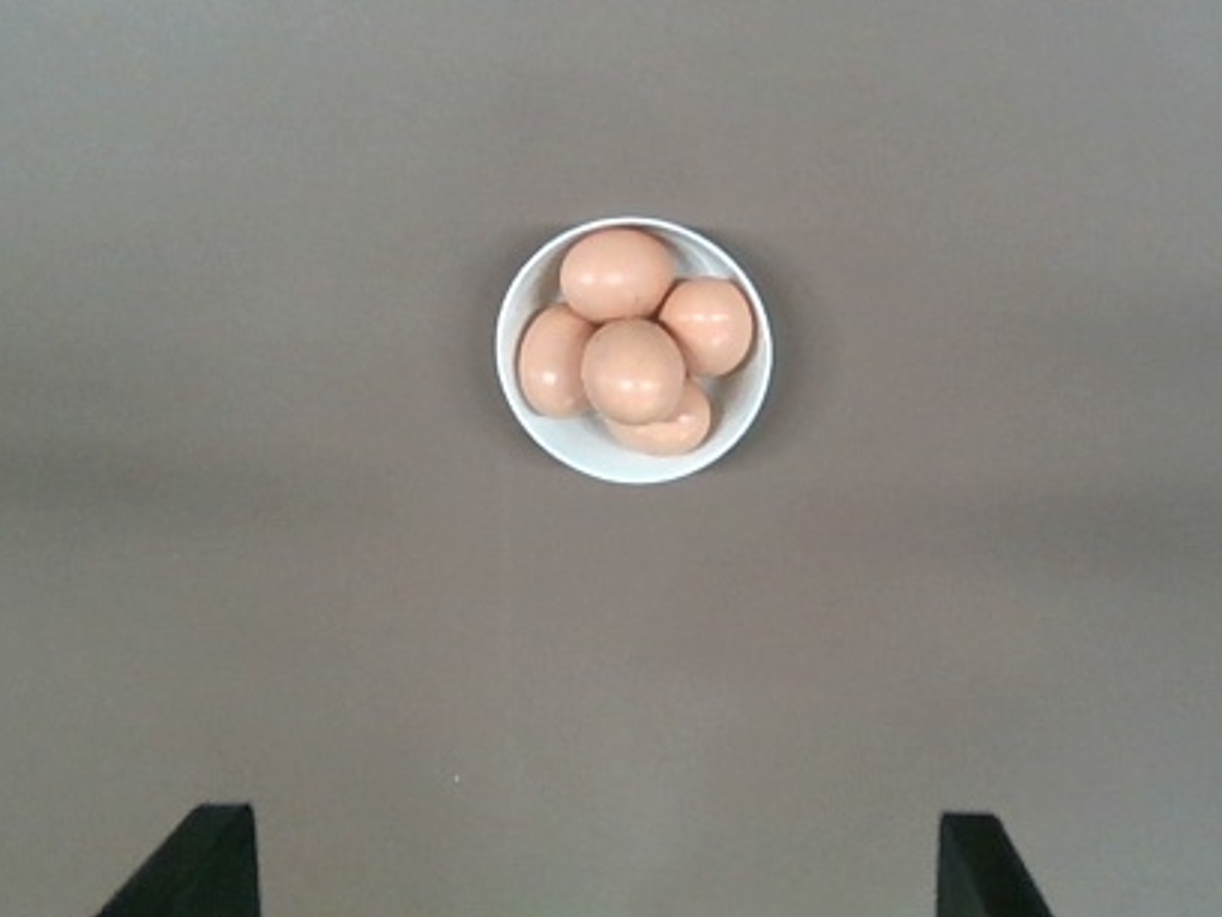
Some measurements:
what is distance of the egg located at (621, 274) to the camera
0.49 metres.

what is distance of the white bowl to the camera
0.52 metres.

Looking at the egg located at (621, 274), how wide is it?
0.05 metres.

